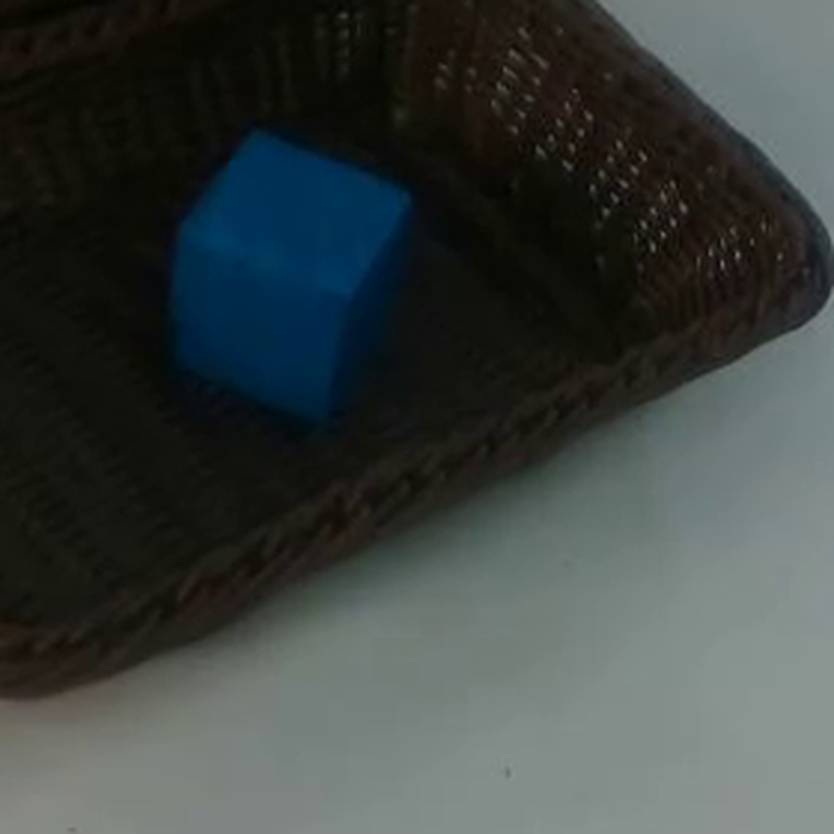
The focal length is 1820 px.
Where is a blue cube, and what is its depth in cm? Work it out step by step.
Location: (290, 257)
Edges: (239, 391), (332, 158)
Apparent size = sqrt((332 - 239)^2 + (391 - 158)^2) = 251 px
Real size ≈ 6.8 cm
Depth = focal length * real size / apparent size = 1820 * 6.8 / 251 = 49.3 cm
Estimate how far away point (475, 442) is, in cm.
45.4
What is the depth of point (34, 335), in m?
0.51
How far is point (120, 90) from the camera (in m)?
0.53
